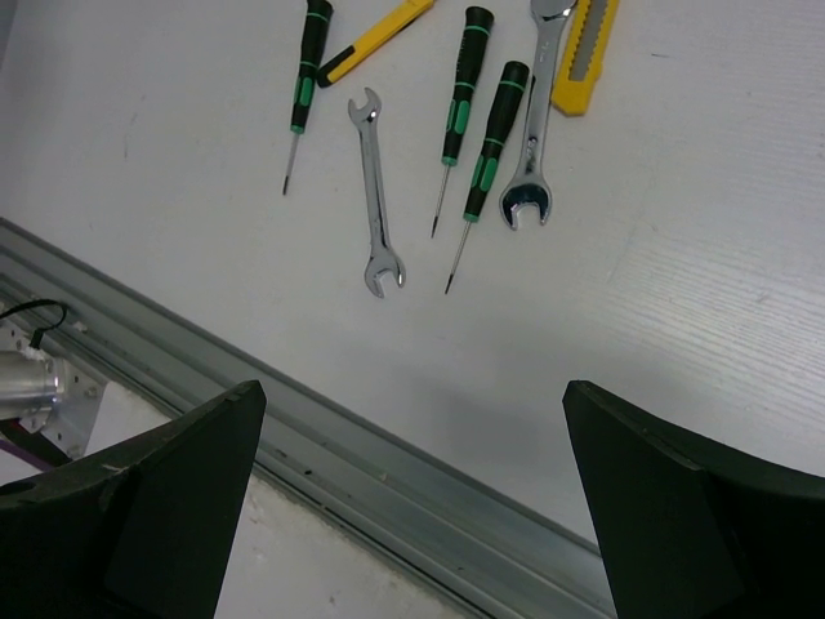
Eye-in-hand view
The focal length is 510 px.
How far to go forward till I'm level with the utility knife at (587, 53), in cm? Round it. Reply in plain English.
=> 23 centimetres or so.
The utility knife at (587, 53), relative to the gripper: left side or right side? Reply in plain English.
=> My answer: right.
